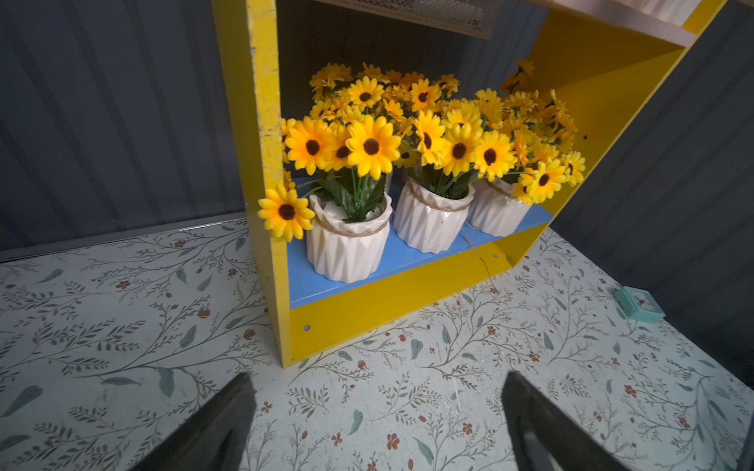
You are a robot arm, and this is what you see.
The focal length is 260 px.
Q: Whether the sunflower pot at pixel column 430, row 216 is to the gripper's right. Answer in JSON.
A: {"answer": true}
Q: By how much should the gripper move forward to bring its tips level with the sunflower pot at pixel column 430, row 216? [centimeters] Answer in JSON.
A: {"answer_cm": 23.1}
